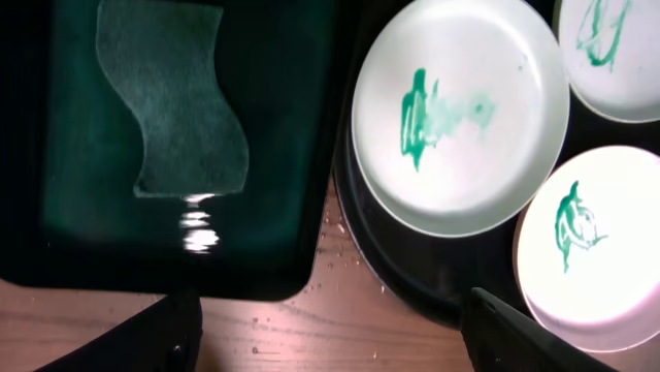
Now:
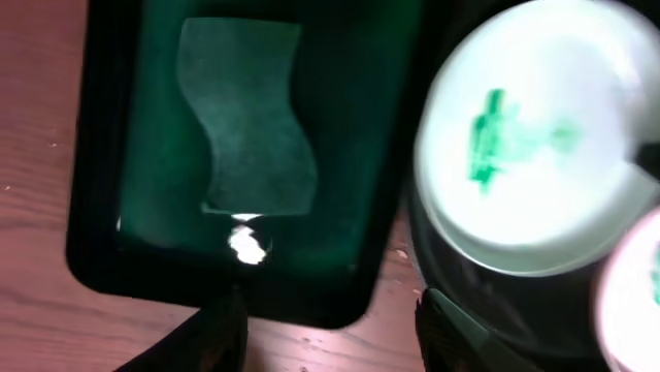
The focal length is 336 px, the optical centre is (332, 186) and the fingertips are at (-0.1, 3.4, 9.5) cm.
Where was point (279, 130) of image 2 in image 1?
[208, 111]
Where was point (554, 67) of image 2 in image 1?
[468, 48]
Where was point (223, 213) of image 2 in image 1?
[156, 196]
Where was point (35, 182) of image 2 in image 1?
out of view
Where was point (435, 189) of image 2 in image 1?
[373, 164]
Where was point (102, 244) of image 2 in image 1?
[25, 240]
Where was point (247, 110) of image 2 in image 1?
[174, 91]
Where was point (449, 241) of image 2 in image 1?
[388, 211]
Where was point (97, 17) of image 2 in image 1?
out of view
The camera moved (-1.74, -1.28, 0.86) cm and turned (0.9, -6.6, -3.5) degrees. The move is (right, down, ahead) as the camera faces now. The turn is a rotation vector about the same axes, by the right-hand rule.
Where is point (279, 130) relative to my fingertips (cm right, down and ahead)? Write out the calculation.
Same point in image 1: (208, 111)
Lens distortion: small
Without the rotation = (208, 111) rotated by (-0.9, 6.6, 3.5) degrees = (255, 113)
Parallax in x = 255 - 279 = -24 px
Pixels from centre = 255 - 332 = -77 px
Depth = (focal length * move right - pixels from centre * move ahead) / parallax = (336 * (-1.74) - (-77) * 0.86) / (-24) = (-584.64 - (-66.22)) / (-24) = -518.42 / (-24) = 21.6 cm
Right of the camera = (x - centre x) * depth / focal length = (279 - 332) * 21.6 / 336 = -3.4 cm
Down from the camera = (y - centre y) * depth / focal length = (130 - 186) * 21.6 / 336 = -3.6 cm
From the fingertips = (right, down, depth) - fingertips = (-3.4, -3.6, 21.6) - (-0.1, 3.4, 9.5) = (-3.3, -7.0, 12.1) cm
Between the fingers? no
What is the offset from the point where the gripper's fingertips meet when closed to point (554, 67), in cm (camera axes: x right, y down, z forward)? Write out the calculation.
Same point in image 1: (468, 48)
Lens distortion: small
Without the rotation = (468, 48) rotated by (-0.9, 6.6, 3.5) degrees = (523, 57)
Parallax in x = 523 - 554 = -31 px
Pixels from centre = 523 - 332 = 191 px
Depth = (focal length * move right - pixels from centre * move ahead) / parallax = (336 * (-1.74) - 191 * 0.86) / (-31) = (-584.64 - 164.26) / (-31) = -748.9 / (-31) = 24.2 cm
Right of the camera ~ 16.2 cm
Down from the camera ~ -8.7 cm
From the fingertips = (right, down, depth) - fingertips = (16.2, -8.7, 24.2) - (-0.1, 3.4, 9.5) = (16.3, -12.1, 14.7) cm
Between the fingers? no
